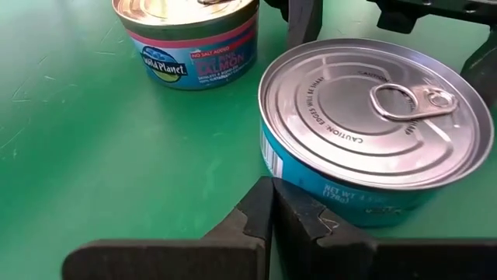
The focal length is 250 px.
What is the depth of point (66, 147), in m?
0.13
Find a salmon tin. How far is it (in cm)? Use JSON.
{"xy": [187, 39], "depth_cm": 12.5}
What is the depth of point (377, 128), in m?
0.09
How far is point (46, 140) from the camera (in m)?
0.13
